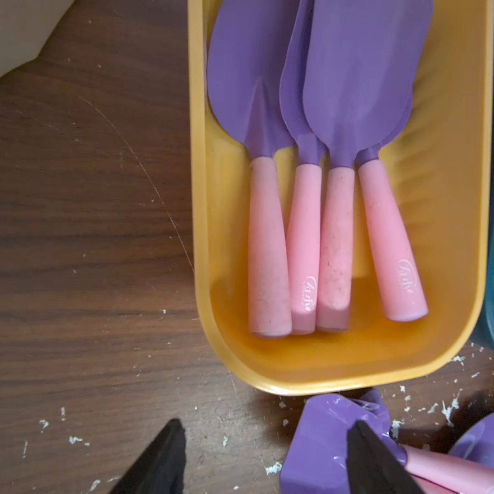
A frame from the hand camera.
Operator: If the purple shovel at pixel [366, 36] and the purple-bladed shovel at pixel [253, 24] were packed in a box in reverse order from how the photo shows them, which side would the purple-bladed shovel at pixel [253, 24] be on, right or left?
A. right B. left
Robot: A.
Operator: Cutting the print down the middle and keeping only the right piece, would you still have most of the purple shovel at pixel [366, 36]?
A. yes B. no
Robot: A.
